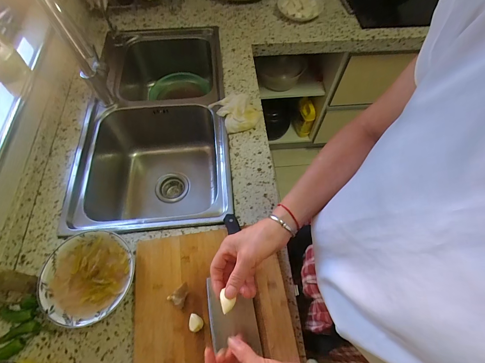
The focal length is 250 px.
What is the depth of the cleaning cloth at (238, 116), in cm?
72.8
